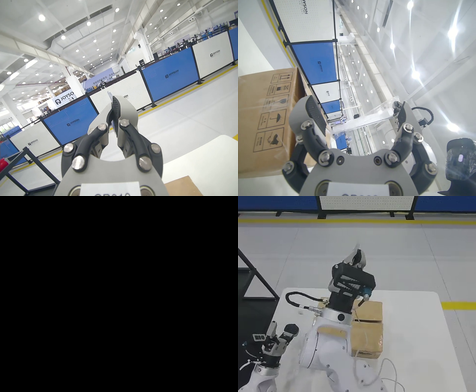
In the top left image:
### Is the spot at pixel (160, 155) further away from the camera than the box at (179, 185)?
No

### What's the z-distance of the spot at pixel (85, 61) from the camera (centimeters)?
The depth is 679.2 centimeters.

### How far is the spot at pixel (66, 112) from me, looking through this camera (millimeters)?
The spot at pixel (66, 112) sits about 2305 millimeters away.

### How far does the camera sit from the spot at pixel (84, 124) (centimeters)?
Depth: 243.2 centimeters.

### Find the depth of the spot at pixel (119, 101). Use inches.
The spot at pixel (119, 101) sits about 4.2 inches away.

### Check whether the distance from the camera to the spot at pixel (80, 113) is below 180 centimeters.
No

